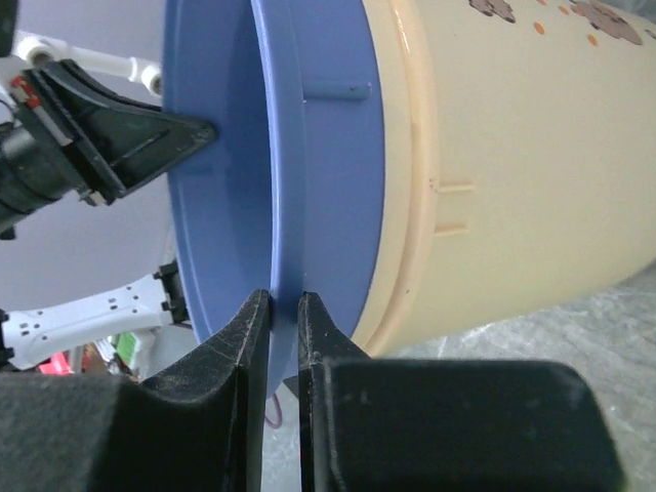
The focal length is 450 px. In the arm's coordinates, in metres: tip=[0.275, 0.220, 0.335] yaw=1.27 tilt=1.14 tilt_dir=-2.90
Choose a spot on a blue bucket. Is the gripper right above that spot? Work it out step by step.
Blue bucket: pixel (251, 189)
Where the gripper would land: (594, 272)
Error right in the image ≈ -0.165 m
Error up in the image ≈ 0.064 m
Image right, in the arm's axes = (cos(yaw), sin(yaw)) = (cos(1.27), sin(1.27)) = (0.296, 0.955)
Image up, in the arm's axes = (-sin(yaw), cos(yaw)) = (-0.955, 0.296)
Move = error right × image right + error up × image up = -0.165 × (0.296, 0.955) + 0.064 × (-0.955, 0.296) = (-0.110, -0.139) m
Target = tip + move = (0.275, 0.220) + (-0.110, -0.139) = (0.165, 0.081) m
Distance to move = √((-0.110)² + (-0.139)²) = 0.177 m
Lined up (within 0.02 m)? 0.177 ≥ 0.02, so no
